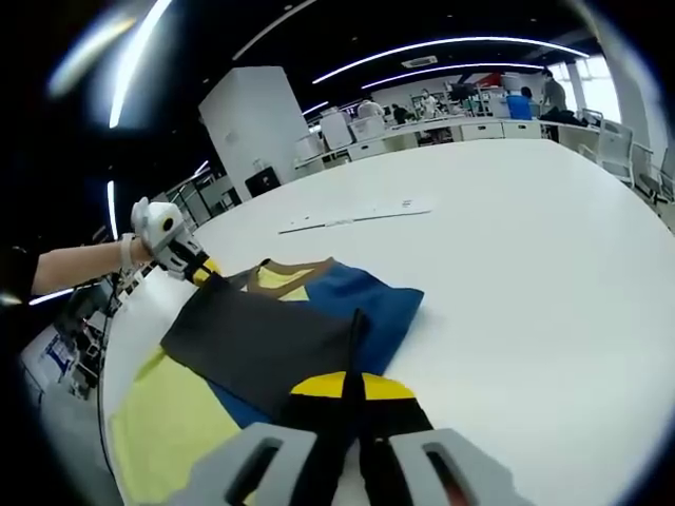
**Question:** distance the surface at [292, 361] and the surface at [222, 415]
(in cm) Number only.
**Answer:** 8.2

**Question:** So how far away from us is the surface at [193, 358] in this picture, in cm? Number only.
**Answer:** 18.8

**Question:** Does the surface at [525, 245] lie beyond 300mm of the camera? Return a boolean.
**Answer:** False

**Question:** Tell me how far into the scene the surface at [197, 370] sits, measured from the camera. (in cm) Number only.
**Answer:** 17.2

